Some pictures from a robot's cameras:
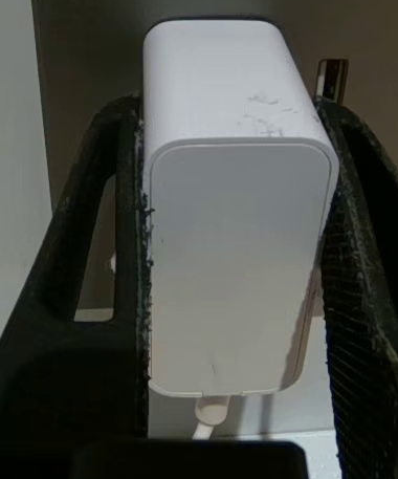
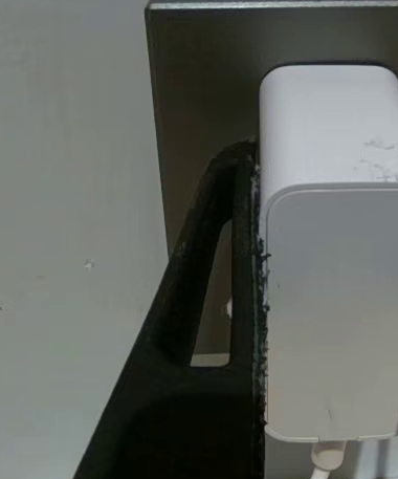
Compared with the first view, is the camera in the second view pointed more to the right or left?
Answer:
Left
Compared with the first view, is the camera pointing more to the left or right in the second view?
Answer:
Left
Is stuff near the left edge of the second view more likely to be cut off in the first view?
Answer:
Yes
